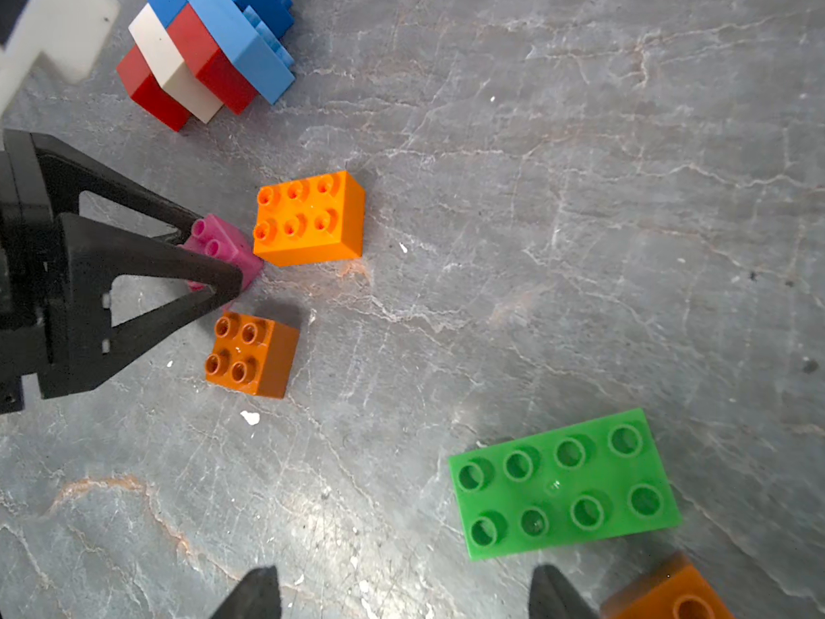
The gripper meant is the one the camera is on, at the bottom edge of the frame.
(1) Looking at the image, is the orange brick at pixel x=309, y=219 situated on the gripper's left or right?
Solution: left
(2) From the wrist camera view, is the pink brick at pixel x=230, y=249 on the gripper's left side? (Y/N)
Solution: Y
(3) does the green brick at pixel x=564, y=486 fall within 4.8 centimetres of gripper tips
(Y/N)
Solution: N
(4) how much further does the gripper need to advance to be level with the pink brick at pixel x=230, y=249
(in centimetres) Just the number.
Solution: 15.5
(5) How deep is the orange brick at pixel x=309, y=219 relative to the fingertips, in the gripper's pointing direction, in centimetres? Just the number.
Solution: 13.9
